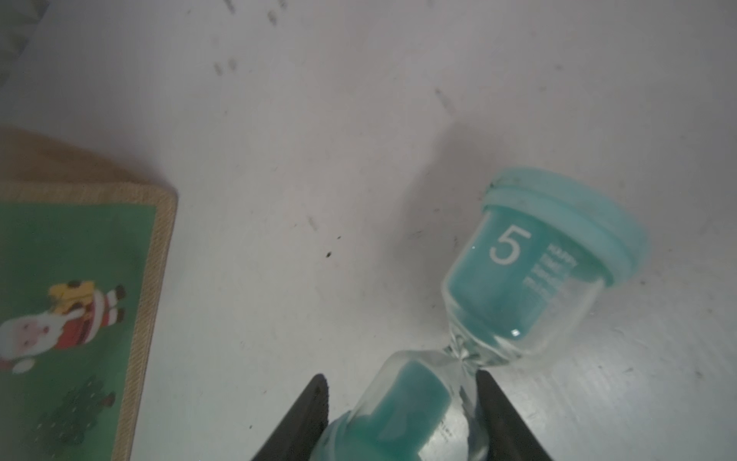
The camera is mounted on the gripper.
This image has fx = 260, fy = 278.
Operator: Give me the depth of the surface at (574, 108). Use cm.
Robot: about 11.7 cm
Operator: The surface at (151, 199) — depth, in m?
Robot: about 0.186 m
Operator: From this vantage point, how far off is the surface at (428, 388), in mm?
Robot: about 67 mm
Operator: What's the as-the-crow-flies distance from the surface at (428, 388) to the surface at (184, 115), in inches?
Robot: about 9.7 in
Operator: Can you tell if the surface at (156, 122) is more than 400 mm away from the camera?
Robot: no
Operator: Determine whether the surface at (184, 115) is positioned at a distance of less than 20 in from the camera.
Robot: yes
